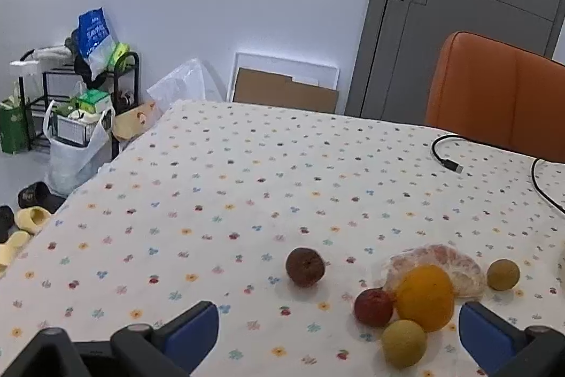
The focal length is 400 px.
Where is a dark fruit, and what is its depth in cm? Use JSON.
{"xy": [304, 266], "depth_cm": 25.1}
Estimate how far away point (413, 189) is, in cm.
40.1
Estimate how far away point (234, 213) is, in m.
0.311
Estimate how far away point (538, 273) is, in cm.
31.7
